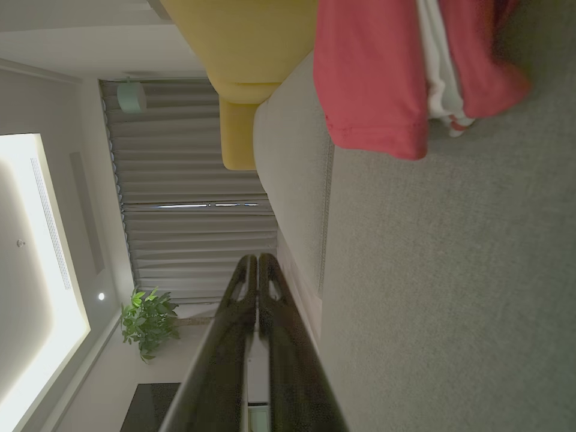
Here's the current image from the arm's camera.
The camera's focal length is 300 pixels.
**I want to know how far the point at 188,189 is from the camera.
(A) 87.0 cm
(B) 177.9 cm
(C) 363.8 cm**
(C) 363.8 cm

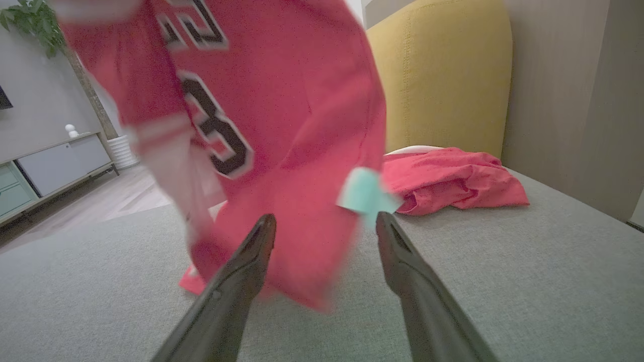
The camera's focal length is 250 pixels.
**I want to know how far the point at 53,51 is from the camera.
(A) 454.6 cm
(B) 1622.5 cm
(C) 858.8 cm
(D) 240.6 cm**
(D) 240.6 cm

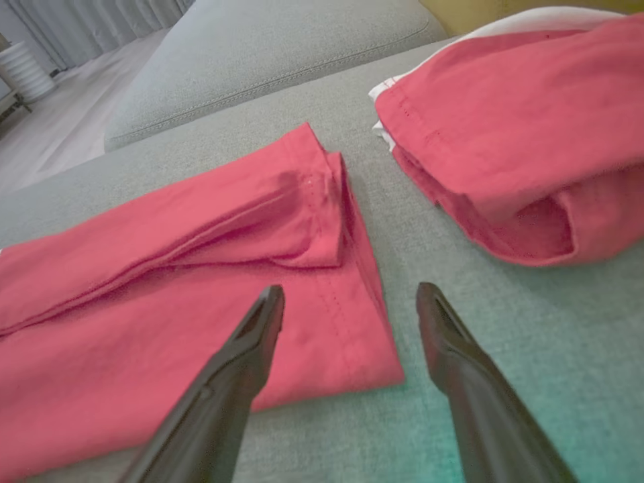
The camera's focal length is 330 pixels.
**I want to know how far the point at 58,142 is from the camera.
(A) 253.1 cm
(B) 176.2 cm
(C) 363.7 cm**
(B) 176.2 cm

